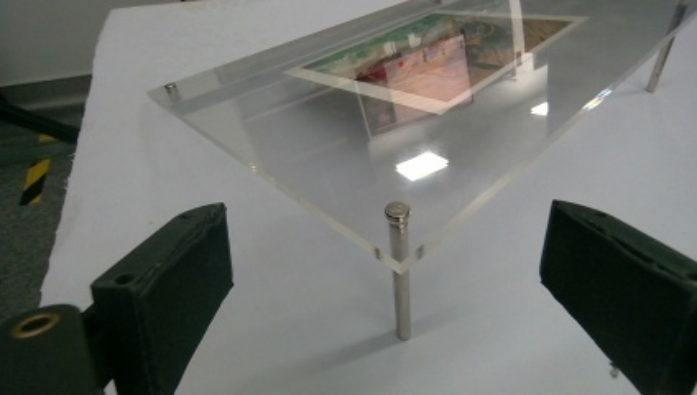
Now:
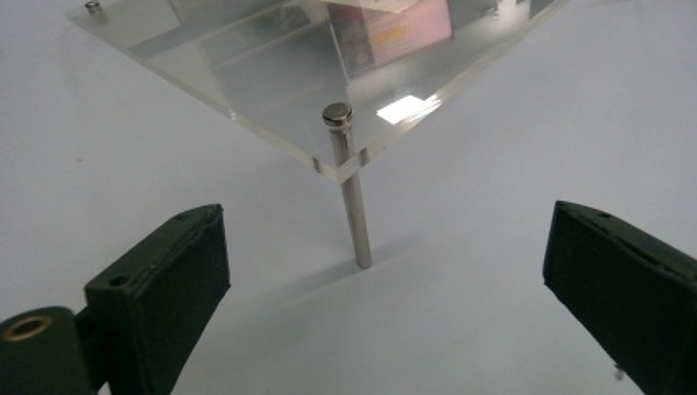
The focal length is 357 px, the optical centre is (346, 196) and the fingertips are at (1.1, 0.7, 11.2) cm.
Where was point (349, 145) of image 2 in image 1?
[405, 236]
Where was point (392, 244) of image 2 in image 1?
[430, 317]
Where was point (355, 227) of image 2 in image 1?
[400, 304]
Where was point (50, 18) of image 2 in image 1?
[133, 95]
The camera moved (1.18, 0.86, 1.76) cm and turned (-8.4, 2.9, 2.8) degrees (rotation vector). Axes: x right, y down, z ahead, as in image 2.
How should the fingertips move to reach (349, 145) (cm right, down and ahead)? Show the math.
In image 1: (405, 236)
Lens distortion: small
Without the rotation = (405, 236) rotated by (8.4, -2.9, -2.8) degrees = (387, 181)
Parallax in x = 387 - 349 = 38 px
Pixels from centre = 387 - 346 = 41 px
Depth = (focal length * move right - pixels from centre * move ahead) / parallax = (357 * 1.18 - 41 * 1.76) / 38 = (421.26 - 72.16) / 38 = 349.1 / 38 = 9.2 cm
Right of the camera = (x - centre x) * depth / focal length = (349 - 346) * 9.2 / 357 = 0.1 cm
Down from the camera = (y - centre y) * depth / focal length = (145 - 196) * 9.2 / 357 = -1.3 cm
Offset = (right, down, depth) - fingertips = (0.1, -1.3, 9.2) - (1.1, 0.7, 11.2) = (-1.0, -2.0, -2.0) cm
If I closed now, would that point be between the fingertips? no
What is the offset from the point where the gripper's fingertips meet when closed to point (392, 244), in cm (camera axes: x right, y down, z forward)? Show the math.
In image 1: (430, 317)
Lens distortion: small
Without the rotation = (430, 317) rotated by (8.4, -2.9, -2.8) degrees = (413, 257)
Parallax in x = 413 - 392 = 21 px
Pixels from centre = 413 - 346 = 67 px
Depth = (focal length * move right - pixels from centre * move ahead) / parallax = (357 * 1.18 - 67 * 1.76) / 21 = (421.26 - 117.92) / 21 = 303.34 / 21 = 14.4 cm
Right of the camera = (x - centre x) * depth / focal length = (392 - 346) * 14.4 / 357 = 1.9 cm
Down from the camera = (y - centre y) * depth / focal length = (244 - 196) * 14.4 / 357 = 1.9 cm
Offset = (right, down, depth) - fingertips = (1.9, 1.9, 14.4) - (1.1, 0.7, 11.2) = (0.8, 1.2, 3.2) cm
If I closed now, would that point be between the fingertips? no
